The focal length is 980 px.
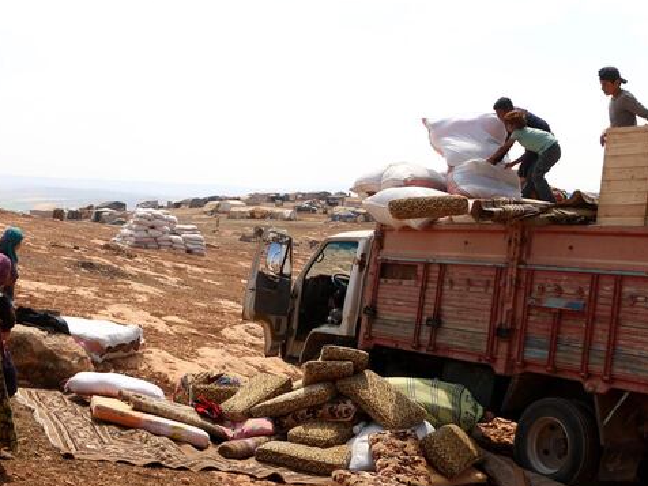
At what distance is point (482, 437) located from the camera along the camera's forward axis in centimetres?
834

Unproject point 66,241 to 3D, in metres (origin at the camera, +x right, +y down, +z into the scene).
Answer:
(-7.03, -0.04, 26.16)

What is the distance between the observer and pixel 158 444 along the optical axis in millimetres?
7435

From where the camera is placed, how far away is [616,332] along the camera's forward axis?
23.5ft

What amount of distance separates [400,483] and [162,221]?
76.4 ft

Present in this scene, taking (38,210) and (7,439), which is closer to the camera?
(7,439)

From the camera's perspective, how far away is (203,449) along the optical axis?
305 inches

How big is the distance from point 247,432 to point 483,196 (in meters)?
2.95

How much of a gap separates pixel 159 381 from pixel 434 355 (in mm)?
3346

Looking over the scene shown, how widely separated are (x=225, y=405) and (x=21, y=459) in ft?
7.41

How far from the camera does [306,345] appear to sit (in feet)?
31.7

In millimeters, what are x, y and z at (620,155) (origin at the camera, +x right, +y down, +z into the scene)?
(2171, -640, 7363)

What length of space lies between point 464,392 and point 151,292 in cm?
1146

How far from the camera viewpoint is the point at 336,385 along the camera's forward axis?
798cm

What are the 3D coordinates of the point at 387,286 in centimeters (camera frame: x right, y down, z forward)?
(58, 40, 910)

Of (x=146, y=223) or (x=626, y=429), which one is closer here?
(x=626, y=429)

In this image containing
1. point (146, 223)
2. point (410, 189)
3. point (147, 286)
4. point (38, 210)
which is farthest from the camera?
point (38, 210)

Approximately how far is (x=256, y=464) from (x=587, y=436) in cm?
246

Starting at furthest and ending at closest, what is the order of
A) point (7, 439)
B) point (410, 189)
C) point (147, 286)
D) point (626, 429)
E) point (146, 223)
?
1. point (146, 223)
2. point (147, 286)
3. point (410, 189)
4. point (626, 429)
5. point (7, 439)

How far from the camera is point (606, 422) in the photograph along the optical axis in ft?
23.7

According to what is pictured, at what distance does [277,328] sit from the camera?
1009cm

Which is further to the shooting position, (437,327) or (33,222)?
(33,222)

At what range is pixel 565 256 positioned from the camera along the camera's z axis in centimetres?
762
